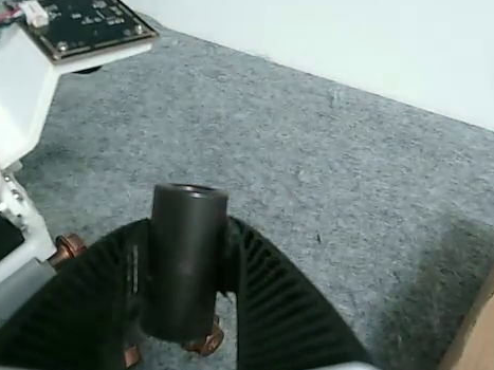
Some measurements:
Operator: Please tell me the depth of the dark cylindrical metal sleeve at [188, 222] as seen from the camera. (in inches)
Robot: 4.6 in
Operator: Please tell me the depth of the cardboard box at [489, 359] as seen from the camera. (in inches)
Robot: 9.1 in
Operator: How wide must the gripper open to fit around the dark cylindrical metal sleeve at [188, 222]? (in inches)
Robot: 0.7 in
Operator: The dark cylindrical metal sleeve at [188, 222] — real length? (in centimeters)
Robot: 3.7 cm
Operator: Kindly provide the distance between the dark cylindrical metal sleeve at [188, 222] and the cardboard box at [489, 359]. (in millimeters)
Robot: 200 mm
